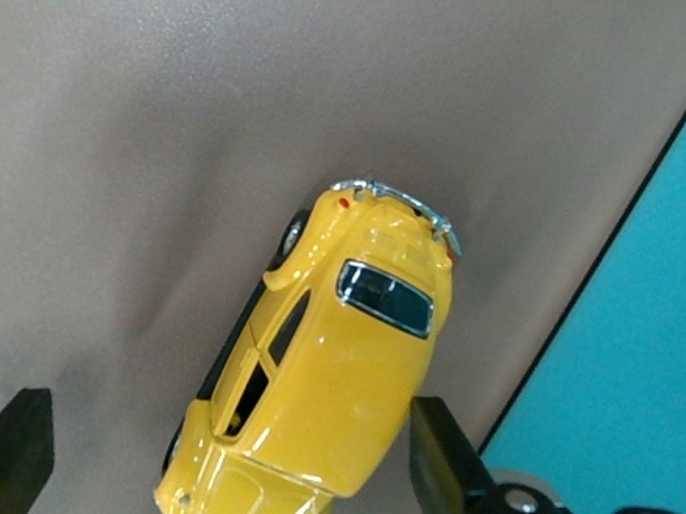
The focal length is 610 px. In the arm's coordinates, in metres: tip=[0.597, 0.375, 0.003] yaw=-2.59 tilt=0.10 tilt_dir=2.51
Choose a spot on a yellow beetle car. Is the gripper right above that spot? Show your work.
Yellow beetle car: at (298, 411)
Spot straight below the gripper: (232, 406)
Gap right in the image ≈ 0.016 m
Gap up in the image ≈ 0.013 m
Image right, in the arm's axes = (cos(yaw), sin(yaw)) = (cos(-2.59), sin(-2.59)) = (-0.852, -0.524)
Image up, in the arm's axes = (-sin(yaw), cos(yaw)) = (0.524, -0.852)
Move = gap right · image right + gap up · image up = 0.016 · (-0.852, -0.524) + 0.013 · (0.524, -0.852) = (-0.007, -0.019) m
New position = tip + move = (0.597, 0.375) + (-0.007, -0.019) = (0.590, 0.356) m
Distance to move = √((-0.007)² + (-0.019)²) = 0.02025 m
Lined up (within 0.02 m)? 0.02025 ≥ 0.02, so no
